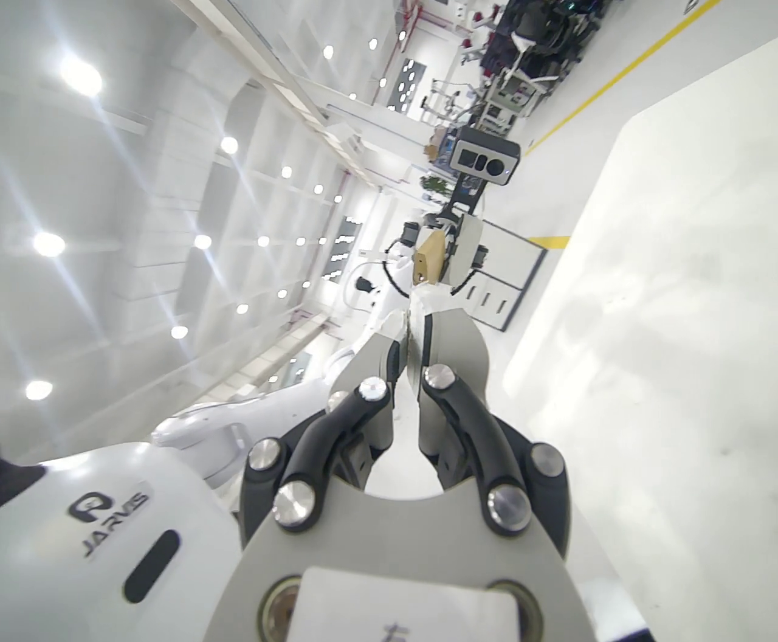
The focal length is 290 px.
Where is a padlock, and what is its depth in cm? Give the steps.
Pixel: (429, 258)
Edge pixels: (413, 257), (445, 257)
Size in the image = 445 - 413 = 32 px
Physical size ≈ 2.5 cm
Depth = focal length × physical size / size in the image = 290 × 2.5 / 32 = 22.7 cm
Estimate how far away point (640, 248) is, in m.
0.398
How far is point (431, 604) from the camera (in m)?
0.044
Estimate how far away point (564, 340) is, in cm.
48.5
